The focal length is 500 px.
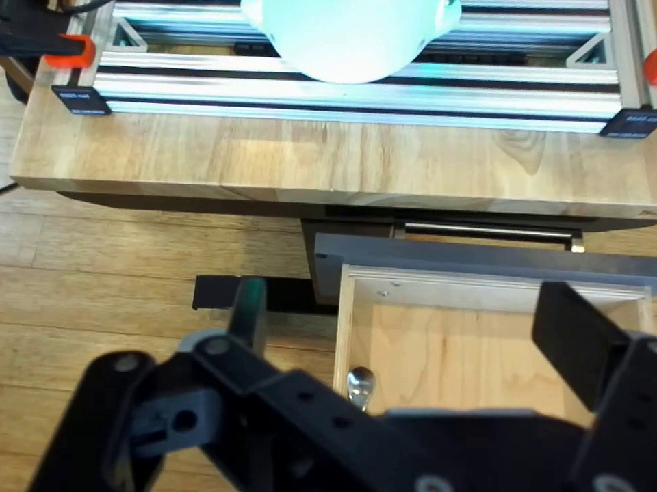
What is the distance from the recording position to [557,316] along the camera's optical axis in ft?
0.495

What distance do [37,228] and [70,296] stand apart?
0.219 meters

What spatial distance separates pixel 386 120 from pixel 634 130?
0.218m

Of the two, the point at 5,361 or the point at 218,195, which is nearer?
the point at 218,195

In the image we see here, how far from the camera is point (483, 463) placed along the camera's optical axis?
0.086 meters

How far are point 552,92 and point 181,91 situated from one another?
33.0cm

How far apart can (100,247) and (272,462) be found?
1300 millimetres

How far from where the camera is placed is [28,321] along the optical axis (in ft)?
3.928

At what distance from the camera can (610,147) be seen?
466 millimetres

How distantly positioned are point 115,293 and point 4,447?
16.21 inches

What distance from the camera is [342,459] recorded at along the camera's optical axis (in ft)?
0.251

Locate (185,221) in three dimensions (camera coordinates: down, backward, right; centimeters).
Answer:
(-6.5, -128.4, -37.2)

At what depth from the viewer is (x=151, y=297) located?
3.990 ft

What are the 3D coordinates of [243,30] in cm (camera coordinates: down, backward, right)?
(-21.4, -49.6, -8.4)

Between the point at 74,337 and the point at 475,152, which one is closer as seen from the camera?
the point at 475,152

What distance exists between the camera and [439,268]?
48.3cm

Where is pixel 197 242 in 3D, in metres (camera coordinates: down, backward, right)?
(-0.008, -1.264, -0.334)

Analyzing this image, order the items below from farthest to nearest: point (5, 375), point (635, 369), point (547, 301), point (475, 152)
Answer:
point (5, 375), point (475, 152), point (547, 301), point (635, 369)

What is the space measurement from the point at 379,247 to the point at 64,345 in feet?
3.299

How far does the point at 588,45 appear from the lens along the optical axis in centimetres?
48.8

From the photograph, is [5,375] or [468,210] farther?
[5,375]

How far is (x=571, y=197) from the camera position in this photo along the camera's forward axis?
0.454 m

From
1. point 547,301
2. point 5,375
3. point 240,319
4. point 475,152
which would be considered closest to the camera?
point 240,319
